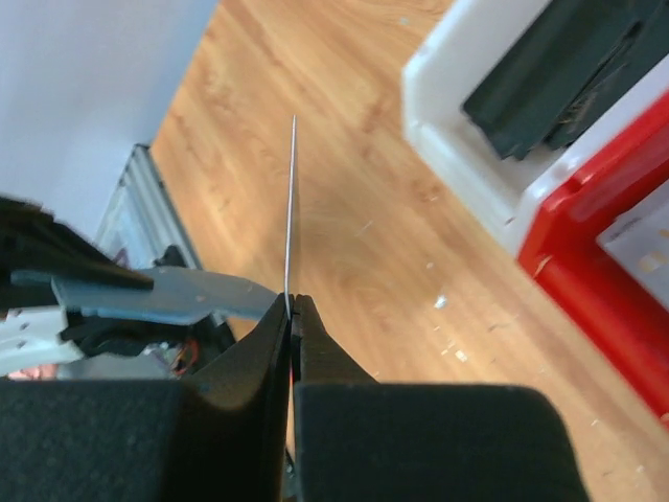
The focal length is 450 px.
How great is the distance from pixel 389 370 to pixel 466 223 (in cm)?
13.4

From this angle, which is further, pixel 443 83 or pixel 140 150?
pixel 140 150

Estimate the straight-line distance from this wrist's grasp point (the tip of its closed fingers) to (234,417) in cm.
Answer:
10.6

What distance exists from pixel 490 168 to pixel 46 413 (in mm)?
291

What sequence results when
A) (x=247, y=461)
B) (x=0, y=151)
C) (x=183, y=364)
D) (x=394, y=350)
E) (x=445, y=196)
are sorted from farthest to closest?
(x=0, y=151)
(x=183, y=364)
(x=394, y=350)
(x=445, y=196)
(x=247, y=461)

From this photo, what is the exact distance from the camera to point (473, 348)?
32.3cm

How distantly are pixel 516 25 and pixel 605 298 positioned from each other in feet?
0.570

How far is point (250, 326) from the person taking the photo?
0.491 metres

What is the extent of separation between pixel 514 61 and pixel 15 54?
0.570 metres

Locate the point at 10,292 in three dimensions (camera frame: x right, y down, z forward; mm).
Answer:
(-172, 22, 230)

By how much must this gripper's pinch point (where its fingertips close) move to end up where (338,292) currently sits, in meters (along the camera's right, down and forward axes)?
(0.016, 0.019, 0.260)

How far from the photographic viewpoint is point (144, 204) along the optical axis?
0.674 meters

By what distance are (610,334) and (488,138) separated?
0.141 metres

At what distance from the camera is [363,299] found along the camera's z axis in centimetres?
39.0

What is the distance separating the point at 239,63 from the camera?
0.525 meters

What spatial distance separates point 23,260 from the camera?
23.0cm

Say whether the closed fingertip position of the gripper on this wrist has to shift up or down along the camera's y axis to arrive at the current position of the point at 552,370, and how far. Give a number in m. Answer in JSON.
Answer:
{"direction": "down", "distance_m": 0.057}

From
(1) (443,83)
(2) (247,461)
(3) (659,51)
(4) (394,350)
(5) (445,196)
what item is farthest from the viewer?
(4) (394,350)

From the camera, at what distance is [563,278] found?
0.797 feet

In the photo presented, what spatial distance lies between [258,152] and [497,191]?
295 millimetres

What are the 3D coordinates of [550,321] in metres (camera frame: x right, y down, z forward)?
(0.136, 0.045, 0.290)

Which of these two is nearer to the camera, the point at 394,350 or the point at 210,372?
the point at 210,372

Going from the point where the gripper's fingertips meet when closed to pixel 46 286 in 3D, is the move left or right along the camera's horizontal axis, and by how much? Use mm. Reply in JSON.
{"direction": "left", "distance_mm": 148}

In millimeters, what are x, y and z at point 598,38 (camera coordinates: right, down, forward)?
(151, -122, 262)

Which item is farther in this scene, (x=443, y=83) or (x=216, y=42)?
(x=216, y=42)

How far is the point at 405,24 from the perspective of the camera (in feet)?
1.223

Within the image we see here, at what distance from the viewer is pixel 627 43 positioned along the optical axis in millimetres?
252
